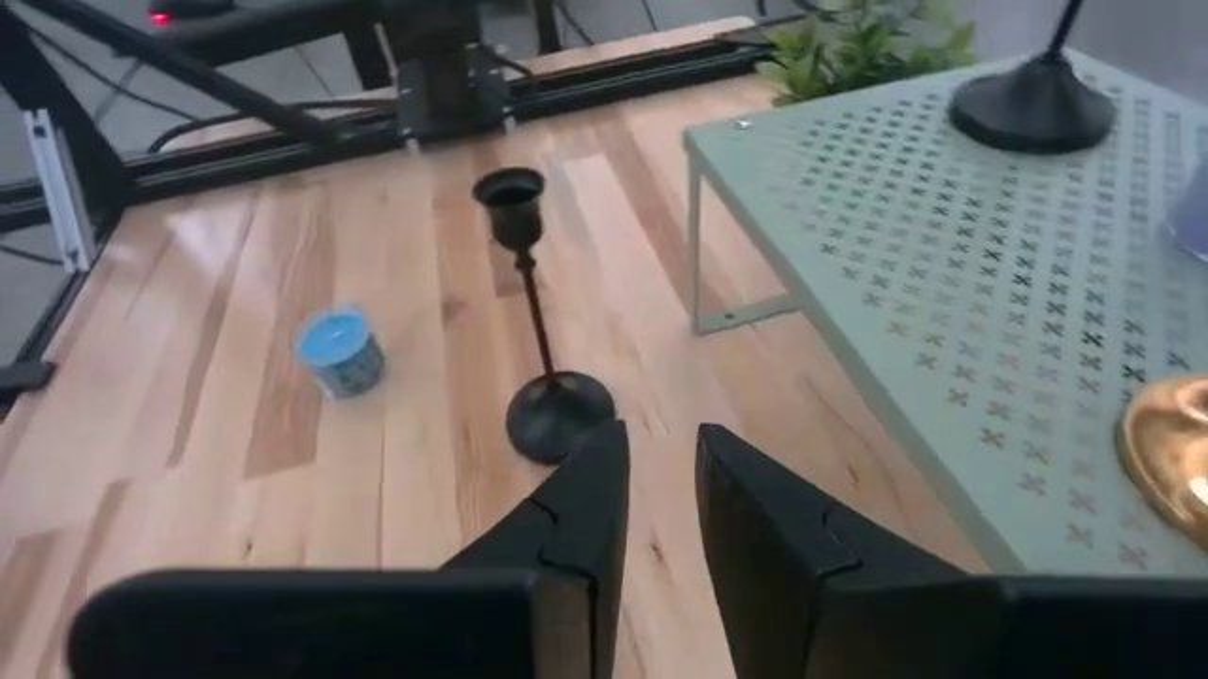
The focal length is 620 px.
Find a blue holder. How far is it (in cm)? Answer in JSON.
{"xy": [336, 347], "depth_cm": 40.3}
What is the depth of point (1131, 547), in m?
0.149
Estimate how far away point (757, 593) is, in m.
0.074
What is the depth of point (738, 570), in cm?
8.1
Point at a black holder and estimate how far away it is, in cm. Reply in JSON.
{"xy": [1029, 110], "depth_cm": 27.1}
